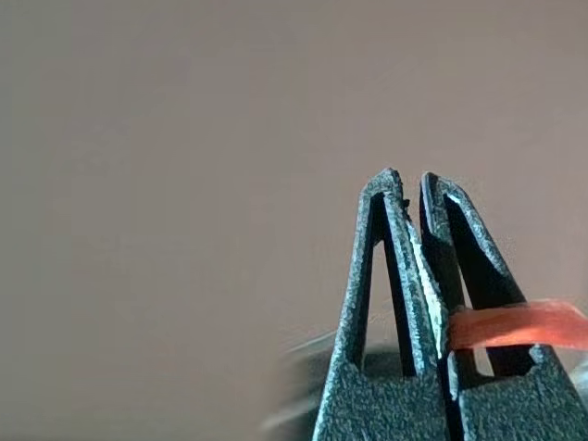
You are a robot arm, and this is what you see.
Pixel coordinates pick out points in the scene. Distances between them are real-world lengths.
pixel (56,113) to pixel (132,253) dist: 7.3 inches
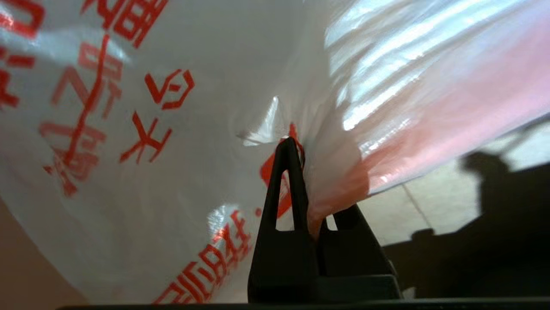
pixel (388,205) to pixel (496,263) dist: 8.4 inches
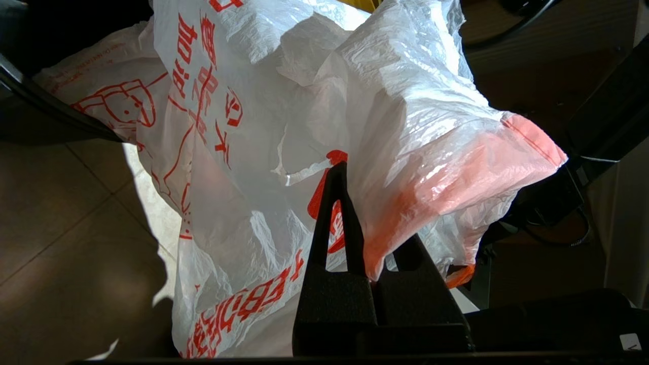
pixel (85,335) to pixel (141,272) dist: 4.5 inches
